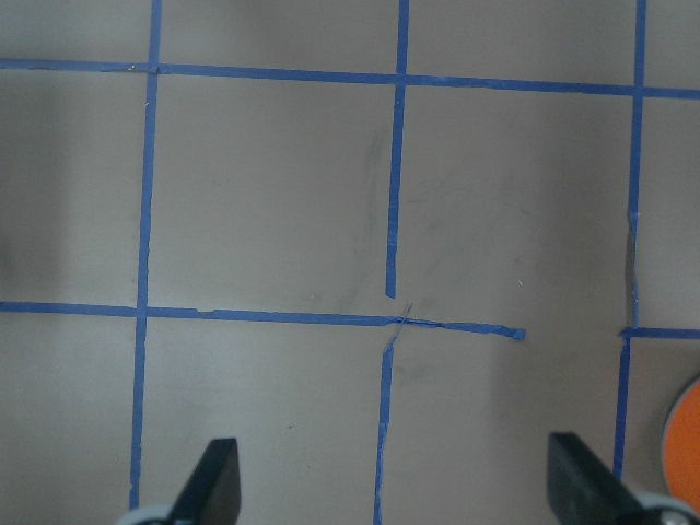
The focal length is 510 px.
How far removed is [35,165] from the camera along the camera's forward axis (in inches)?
19.50

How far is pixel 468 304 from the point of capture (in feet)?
1.652

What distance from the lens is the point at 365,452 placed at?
1.656 ft

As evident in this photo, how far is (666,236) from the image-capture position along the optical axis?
0.504 metres

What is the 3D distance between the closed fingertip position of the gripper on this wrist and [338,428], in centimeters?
36.0

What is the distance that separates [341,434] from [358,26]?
1.320 ft

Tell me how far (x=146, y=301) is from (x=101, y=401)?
0.359 ft

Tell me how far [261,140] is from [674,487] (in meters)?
0.524

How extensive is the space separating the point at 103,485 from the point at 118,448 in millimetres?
40

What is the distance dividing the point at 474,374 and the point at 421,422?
0.071 metres

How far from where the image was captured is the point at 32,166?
0.495 m

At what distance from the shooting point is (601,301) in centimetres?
50.5

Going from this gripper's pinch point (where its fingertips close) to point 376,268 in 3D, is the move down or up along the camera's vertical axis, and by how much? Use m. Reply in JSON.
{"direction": "up", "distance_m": 0.054}

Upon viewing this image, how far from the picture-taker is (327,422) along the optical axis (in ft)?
1.653

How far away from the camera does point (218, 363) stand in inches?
19.74

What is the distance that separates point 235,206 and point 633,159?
397 millimetres

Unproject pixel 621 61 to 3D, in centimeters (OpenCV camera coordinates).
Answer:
(26.8, -20.1, 50.1)

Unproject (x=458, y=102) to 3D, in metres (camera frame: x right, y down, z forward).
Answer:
(0.106, -0.160, 0.500)

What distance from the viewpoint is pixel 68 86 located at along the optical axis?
0.494 m

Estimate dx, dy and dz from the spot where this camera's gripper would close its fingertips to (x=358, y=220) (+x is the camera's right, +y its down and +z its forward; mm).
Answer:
(-5, -101, 340)

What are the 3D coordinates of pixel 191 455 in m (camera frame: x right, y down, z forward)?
(-0.158, 0.189, 0.503)

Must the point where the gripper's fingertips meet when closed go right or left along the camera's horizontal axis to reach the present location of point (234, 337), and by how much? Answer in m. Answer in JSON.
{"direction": "left", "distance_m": 0.127}
